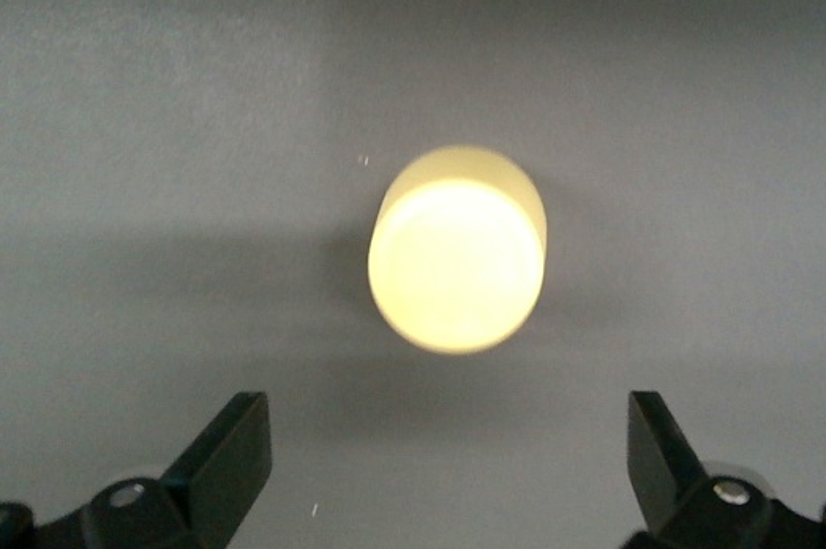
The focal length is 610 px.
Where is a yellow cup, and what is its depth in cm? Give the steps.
Pixel: (455, 272)
Edge pixels: (370, 242), (545, 257)
Apparent span = sqrt((545 - 370)**2 + (257 - 242)**2) = 176 px
Physical span ~ 5.6 cm
Depth = focal length * physical span / apparent span = 610 * 5.6 / 176 = 19.4 cm
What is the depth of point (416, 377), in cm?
28.3
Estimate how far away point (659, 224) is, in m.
0.277
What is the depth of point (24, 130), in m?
0.271
